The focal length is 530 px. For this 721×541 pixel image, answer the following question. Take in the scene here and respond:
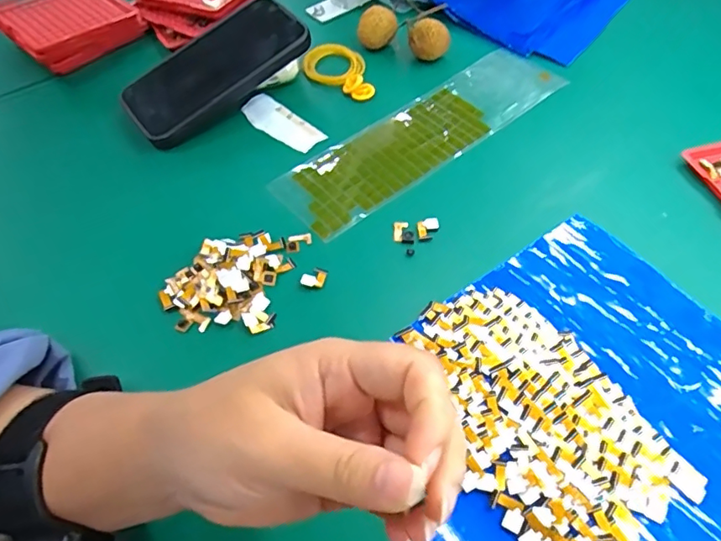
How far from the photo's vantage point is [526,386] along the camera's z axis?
1.001 feet

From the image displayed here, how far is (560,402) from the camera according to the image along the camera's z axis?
299 millimetres

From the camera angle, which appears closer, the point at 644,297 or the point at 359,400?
the point at 359,400

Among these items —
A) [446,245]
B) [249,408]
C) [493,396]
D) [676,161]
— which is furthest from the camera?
[676,161]

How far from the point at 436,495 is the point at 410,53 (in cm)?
44.2

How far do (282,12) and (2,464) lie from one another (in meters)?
0.396

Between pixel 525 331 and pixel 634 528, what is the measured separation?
11.5cm

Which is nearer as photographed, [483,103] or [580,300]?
[580,300]

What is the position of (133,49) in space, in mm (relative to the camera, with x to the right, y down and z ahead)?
(-216, -210, 507)

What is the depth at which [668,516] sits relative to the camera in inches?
10.44

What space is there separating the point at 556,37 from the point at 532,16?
0.142ft

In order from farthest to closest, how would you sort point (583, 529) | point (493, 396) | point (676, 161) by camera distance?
point (676, 161), point (493, 396), point (583, 529)

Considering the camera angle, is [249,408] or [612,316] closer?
[249,408]

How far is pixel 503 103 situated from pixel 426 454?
1.241ft

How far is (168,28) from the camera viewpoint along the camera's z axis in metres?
0.512

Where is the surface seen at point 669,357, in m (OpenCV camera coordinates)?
(0.184, 0.052, 0.318)

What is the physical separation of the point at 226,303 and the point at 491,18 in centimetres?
40.0

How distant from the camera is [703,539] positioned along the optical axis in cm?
25.9

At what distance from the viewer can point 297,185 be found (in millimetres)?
399

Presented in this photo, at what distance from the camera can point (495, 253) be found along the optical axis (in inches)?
14.53

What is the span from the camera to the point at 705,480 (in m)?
0.274

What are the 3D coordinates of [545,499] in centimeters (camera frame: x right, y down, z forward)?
(9.3, 11.5, 26.9)

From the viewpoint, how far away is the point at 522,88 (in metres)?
0.471
